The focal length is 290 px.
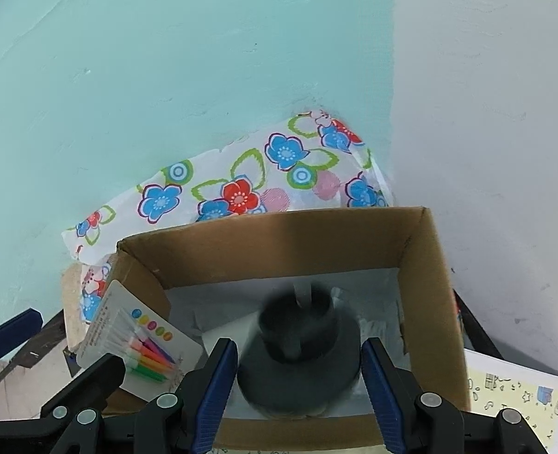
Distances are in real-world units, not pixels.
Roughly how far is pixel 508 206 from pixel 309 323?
0.911 ft

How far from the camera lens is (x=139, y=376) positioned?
19.7 cm

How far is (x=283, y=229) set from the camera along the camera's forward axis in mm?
213

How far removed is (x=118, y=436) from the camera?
0.180 feet

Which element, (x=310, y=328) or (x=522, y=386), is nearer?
(x=310, y=328)

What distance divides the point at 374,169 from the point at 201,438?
45.6 cm

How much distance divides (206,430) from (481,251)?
37.3 cm

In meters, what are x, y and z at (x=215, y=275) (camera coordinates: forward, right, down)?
(0.263, -0.061, 0.045)

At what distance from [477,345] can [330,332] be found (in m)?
0.401

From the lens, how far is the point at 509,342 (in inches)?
11.25

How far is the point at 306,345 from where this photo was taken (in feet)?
0.330

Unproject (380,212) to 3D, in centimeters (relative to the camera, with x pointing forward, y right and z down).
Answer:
(19.0, 7.0, -1.1)

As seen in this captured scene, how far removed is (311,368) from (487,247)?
12.50 inches

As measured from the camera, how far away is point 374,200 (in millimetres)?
449

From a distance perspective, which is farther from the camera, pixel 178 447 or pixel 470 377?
pixel 470 377

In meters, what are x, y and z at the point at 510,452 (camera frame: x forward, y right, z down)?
(0.035, 0.057, 0.053)

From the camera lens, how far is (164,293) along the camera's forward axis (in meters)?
0.282

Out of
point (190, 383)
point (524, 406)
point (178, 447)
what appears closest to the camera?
point (178, 447)

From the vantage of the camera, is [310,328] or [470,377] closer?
[310,328]

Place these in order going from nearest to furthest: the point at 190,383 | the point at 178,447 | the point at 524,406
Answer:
the point at 178,447, the point at 190,383, the point at 524,406

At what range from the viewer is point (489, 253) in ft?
0.951

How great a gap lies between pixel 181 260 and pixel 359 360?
192 millimetres

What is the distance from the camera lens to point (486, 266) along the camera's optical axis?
11.93 inches
